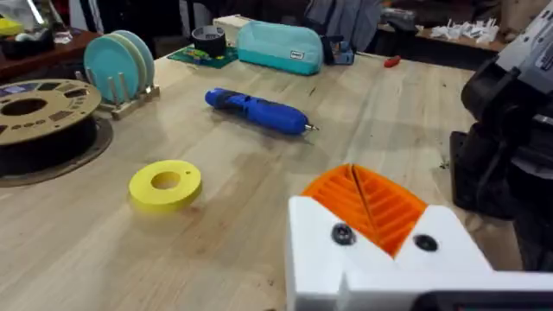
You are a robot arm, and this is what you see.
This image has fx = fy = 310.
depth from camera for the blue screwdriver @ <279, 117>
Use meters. 0.514 meters
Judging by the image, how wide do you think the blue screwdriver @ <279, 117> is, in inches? 1.6 inches
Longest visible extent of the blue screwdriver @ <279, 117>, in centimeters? 21.6 centimeters
